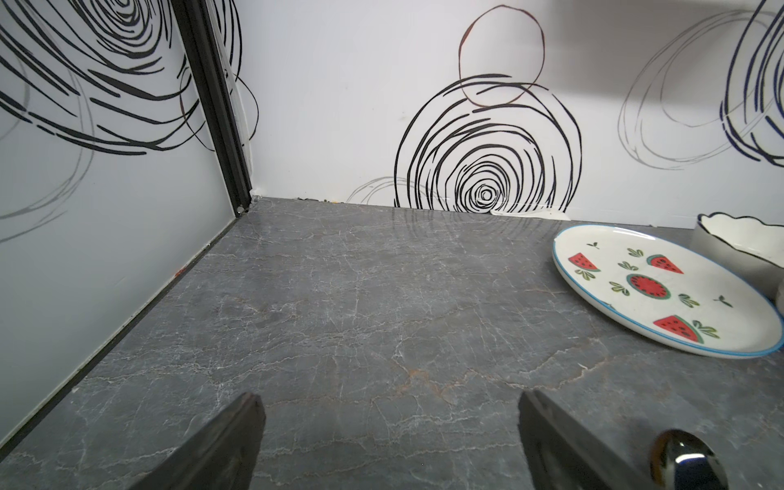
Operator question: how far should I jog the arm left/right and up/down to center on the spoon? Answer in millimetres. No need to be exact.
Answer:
185 right, 101 down
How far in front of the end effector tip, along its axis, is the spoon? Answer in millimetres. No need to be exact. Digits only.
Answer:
31
